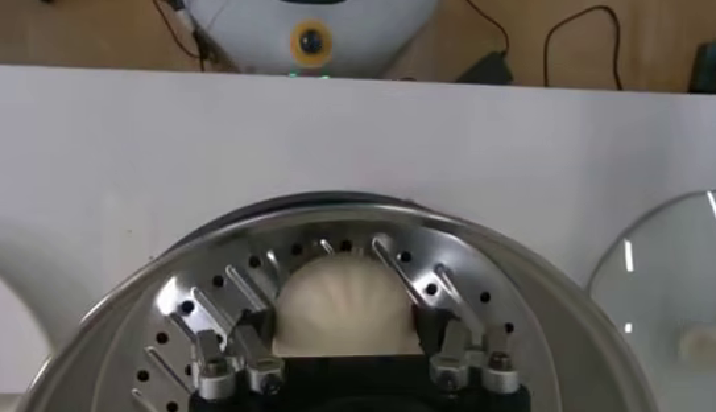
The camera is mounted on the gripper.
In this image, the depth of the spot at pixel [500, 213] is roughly 417mm.
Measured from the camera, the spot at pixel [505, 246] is 184mm away.
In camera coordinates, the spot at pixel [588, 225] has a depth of 430mm.
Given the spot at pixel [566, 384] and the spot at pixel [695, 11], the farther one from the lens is the spot at pixel [695, 11].
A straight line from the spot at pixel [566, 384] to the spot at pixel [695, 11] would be 1422mm long.
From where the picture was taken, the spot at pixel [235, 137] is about 377mm away.
